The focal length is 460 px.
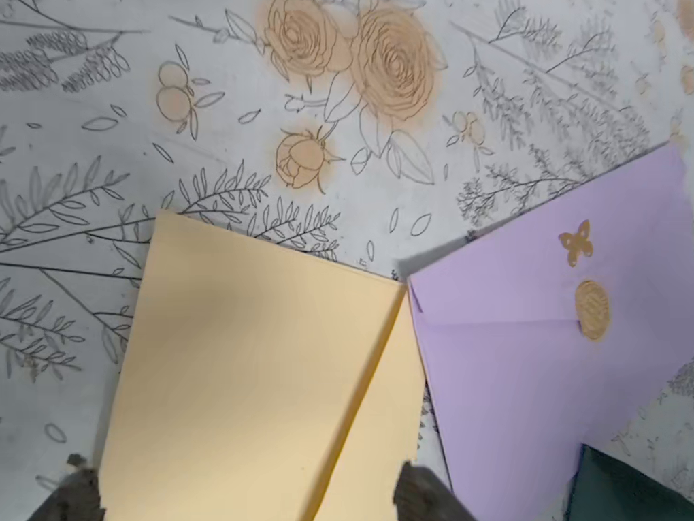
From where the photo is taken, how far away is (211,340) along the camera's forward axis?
128 mm

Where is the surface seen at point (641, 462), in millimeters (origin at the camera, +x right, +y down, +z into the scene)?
(138, 91, 273)

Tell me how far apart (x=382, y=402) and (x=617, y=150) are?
189mm

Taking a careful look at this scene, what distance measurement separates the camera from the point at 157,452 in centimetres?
11.8

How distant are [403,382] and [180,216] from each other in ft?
0.319

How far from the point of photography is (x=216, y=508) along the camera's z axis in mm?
129

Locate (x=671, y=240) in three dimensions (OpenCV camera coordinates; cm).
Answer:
(17.2, -1.3, 30.1)

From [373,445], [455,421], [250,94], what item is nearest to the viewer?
[250,94]

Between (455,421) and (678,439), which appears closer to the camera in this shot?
(455,421)

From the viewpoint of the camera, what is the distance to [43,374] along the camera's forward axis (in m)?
0.101

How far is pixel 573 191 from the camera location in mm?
245

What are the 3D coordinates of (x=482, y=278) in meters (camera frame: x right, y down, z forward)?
(0.050, 0.006, 0.197)

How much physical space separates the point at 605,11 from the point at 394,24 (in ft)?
0.500

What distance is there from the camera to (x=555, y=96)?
239 mm

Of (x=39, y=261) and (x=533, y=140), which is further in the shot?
(x=533, y=140)

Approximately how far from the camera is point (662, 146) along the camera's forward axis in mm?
302

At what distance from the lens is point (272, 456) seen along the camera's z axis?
140mm

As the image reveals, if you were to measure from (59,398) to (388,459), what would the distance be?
0.111 m

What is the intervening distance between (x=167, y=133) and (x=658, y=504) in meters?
0.291

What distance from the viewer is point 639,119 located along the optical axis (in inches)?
11.28

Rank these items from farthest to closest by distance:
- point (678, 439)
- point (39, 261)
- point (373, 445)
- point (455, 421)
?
point (678, 439) → point (455, 421) → point (373, 445) → point (39, 261)

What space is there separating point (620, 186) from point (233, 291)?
221 mm

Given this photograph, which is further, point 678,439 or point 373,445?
point 678,439
